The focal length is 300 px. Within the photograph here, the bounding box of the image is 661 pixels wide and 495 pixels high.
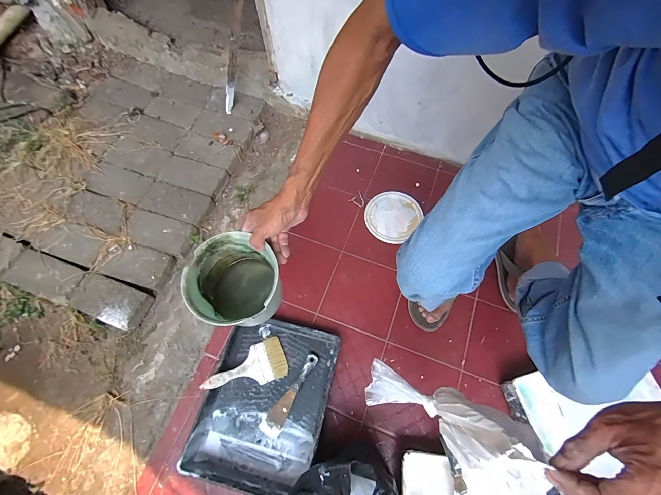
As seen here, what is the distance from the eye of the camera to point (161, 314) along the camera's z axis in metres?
0.836

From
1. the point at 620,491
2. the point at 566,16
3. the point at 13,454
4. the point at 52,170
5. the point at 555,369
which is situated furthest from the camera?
the point at 52,170

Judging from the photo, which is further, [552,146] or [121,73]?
[121,73]

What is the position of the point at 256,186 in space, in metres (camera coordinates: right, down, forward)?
(-0.250, -0.209, 1.000)

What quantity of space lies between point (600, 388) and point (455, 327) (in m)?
0.377

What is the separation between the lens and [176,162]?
39.47 inches

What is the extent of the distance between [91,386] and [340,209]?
32.77 inches

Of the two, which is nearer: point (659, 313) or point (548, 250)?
point (659, 313)

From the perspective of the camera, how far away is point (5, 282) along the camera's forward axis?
84.1 centimetres

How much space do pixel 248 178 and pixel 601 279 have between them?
3.099 ft

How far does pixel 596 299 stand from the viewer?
44.3 cm

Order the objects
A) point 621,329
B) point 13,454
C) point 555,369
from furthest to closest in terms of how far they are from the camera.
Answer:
point 13,454
point 555,369
point 621,329

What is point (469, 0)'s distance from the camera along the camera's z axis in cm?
23.4

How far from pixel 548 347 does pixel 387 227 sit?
51.1cm

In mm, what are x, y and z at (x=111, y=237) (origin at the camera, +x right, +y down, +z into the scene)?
(-657, -31, 887)

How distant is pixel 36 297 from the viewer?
0.845 meters

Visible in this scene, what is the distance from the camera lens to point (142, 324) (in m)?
0.822

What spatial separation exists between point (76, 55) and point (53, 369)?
1185 millimetres

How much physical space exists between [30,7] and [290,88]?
0.997 metres

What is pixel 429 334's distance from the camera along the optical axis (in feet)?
2.633

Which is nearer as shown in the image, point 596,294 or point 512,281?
point 596,294

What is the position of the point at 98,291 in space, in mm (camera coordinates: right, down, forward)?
(-647, 124, 823)

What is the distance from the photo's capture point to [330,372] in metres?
0.722
